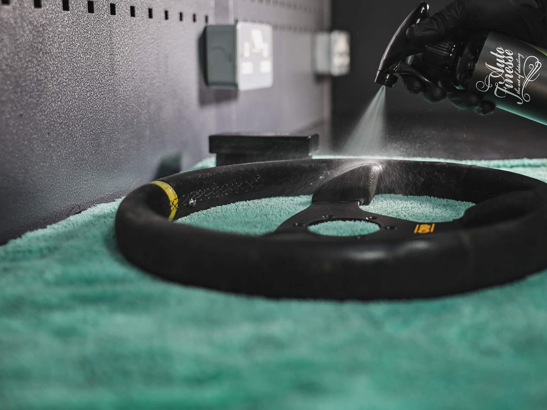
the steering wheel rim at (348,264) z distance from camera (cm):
51
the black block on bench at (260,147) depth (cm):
90
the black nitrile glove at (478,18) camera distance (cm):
77
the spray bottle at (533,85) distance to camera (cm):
70
